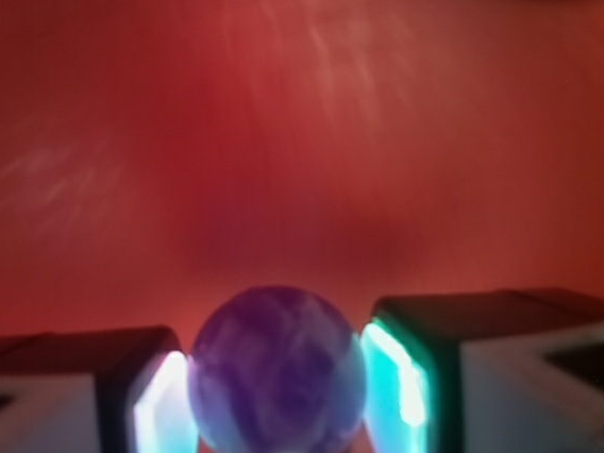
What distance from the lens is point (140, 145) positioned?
9.1 centimetres

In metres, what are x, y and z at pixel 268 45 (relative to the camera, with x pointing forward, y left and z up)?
(0.088, 0.008, 0.046)

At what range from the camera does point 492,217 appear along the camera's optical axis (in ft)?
0.363

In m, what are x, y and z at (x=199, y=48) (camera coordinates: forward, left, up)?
(0.086, 0.026, 0.045)

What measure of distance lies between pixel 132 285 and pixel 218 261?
1.11 inches

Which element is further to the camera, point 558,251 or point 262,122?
point 558,251

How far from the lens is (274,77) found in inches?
3.55

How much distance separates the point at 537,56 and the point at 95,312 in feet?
0.500

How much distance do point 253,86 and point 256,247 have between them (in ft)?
0.148

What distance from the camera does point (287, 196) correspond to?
3.97 inches

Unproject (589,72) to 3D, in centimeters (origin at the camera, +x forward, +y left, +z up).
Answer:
(9.9, -8.6, 4.5)

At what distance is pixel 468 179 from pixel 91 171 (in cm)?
10.8

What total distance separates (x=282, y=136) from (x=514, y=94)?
6.7cm

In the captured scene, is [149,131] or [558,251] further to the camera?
[558,251]

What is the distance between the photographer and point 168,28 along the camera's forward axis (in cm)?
8.3

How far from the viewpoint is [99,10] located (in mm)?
80

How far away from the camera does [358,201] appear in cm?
10.4

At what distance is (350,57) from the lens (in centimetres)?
9.1

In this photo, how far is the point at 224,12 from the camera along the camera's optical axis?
0.084m

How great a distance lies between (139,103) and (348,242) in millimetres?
70
